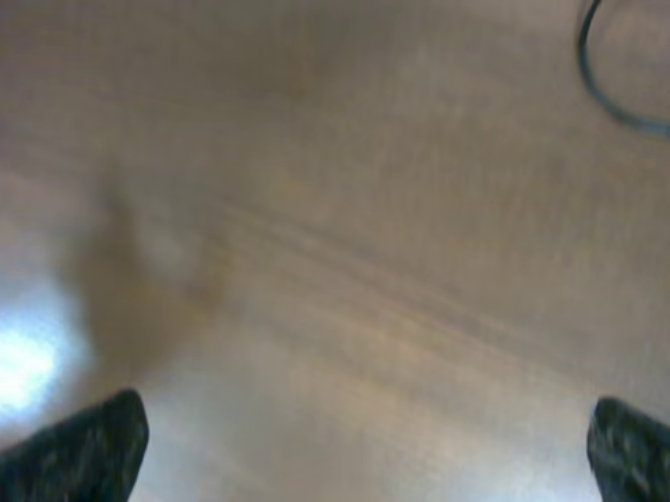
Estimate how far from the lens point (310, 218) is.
401 mm
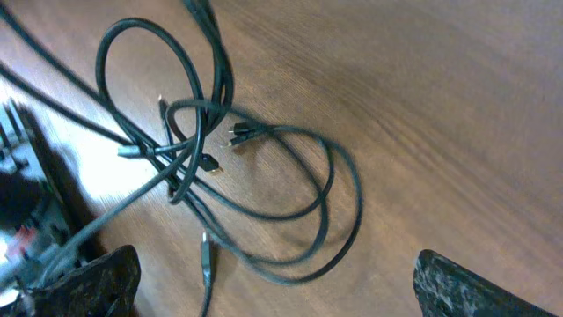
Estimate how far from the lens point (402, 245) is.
263 mm
